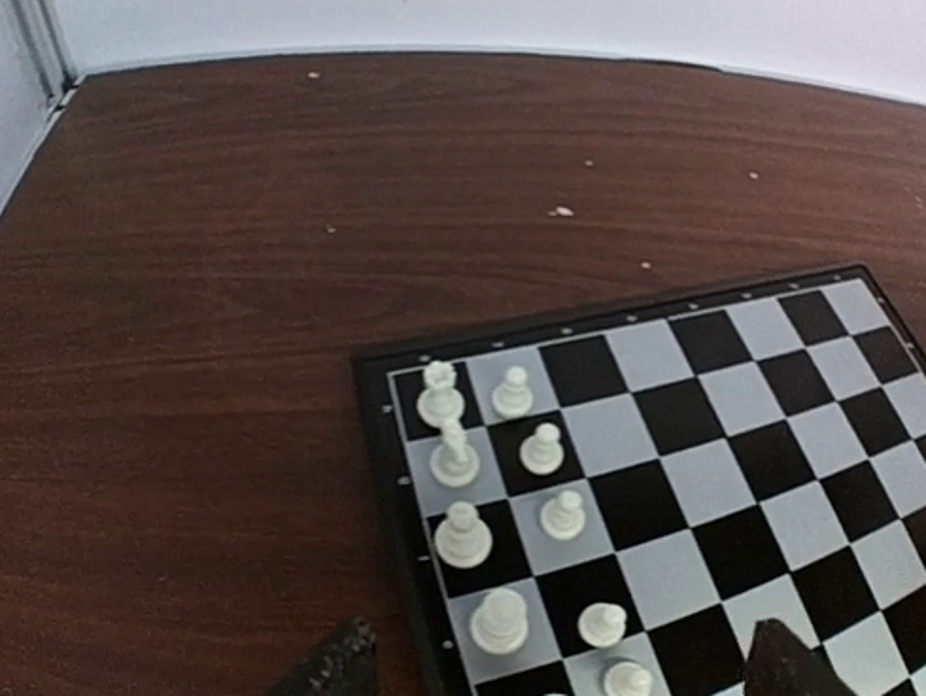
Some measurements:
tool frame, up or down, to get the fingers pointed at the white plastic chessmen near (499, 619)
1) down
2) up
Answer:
1
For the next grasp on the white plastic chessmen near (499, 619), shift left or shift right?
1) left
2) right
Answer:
1
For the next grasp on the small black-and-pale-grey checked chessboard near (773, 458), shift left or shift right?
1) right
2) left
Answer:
1
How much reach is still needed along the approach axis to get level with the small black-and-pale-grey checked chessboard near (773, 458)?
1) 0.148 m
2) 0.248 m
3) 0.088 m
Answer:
1
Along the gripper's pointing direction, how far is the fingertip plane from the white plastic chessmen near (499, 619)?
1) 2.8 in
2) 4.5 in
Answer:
1
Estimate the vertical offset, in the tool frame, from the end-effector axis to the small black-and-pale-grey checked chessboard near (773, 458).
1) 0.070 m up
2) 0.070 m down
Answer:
2
